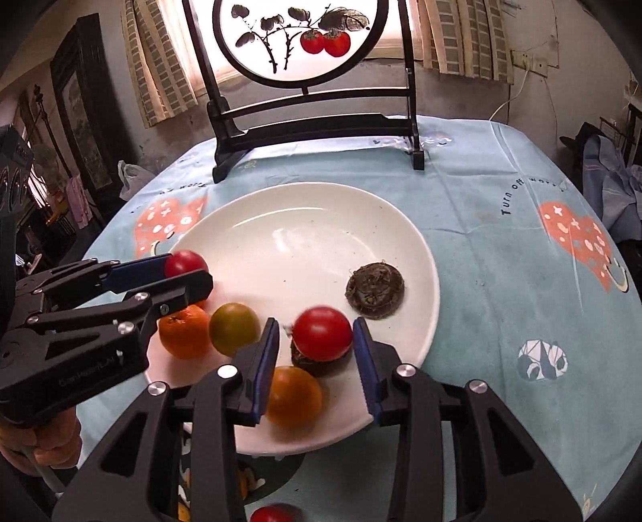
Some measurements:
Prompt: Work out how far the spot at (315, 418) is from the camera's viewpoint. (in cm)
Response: About 12.3 cm.

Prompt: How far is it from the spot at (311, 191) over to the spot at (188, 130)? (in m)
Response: About 1.206 m.

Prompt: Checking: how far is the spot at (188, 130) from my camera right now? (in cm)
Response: About 104.0 cm.

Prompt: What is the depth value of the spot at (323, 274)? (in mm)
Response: About 214 mm.

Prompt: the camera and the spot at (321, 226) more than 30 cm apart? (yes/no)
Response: No.

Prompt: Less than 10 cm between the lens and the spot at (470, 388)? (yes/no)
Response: Yes.

